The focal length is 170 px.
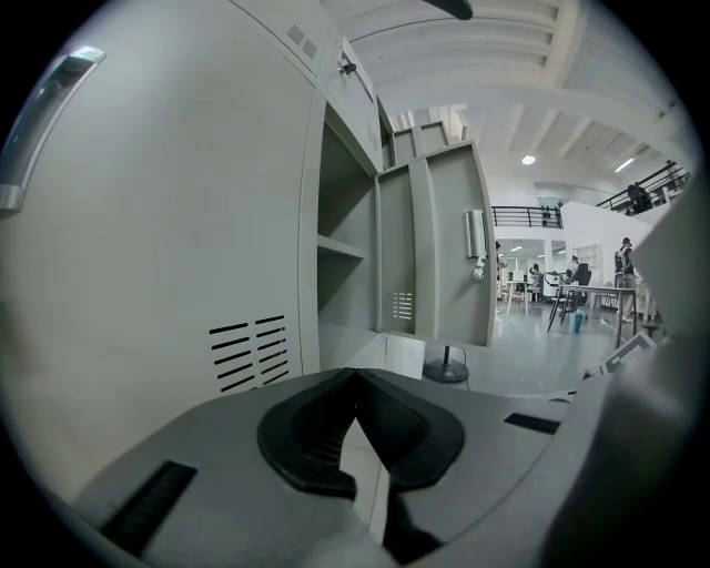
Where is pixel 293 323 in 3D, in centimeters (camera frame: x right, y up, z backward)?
(-6.0, -3.9, -15.5)

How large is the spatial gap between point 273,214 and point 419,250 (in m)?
0.29

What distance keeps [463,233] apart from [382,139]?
762 millimetres

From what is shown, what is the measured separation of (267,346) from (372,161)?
1.448ft

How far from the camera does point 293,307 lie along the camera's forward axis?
15.6cm

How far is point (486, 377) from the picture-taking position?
3.939 feet

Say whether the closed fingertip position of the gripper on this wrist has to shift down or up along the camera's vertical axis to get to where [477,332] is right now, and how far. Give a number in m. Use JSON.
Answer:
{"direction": "down", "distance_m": 0.038}

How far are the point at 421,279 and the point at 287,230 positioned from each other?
0.927 feet

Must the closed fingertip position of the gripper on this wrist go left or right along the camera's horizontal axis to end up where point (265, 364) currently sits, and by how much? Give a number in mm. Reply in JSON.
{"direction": "left", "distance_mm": 84}

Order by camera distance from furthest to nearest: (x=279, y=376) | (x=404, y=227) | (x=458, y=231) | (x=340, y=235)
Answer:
(x=340, y=235) > (x=404, y=227) > (x=458, y=231) > (x=279, y=376)

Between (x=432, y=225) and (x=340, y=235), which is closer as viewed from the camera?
(x=432, y=225)

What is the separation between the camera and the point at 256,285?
0.12m

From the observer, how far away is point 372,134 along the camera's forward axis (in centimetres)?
36.7

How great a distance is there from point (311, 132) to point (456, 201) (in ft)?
0.95

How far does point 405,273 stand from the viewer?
37.5 centimetres

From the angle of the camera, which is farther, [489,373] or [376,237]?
[489,373]

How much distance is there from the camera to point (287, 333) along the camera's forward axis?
0.487 feet

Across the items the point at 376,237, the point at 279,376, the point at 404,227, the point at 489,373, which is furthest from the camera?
the point at 489,373

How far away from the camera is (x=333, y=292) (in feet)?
1.63

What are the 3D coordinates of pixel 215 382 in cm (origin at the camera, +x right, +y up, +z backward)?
(-9.5, -6.8, -8.4)

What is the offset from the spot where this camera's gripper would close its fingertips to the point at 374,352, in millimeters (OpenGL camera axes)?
(34, -100, -247)

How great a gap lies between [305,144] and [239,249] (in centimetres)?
15.0

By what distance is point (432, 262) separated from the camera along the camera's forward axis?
321 millimetres

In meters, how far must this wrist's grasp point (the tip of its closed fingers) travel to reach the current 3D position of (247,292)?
0.10

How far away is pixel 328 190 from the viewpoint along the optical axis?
0.49 meters

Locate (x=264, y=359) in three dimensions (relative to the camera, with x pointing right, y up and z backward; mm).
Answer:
(-76, -64, -123)
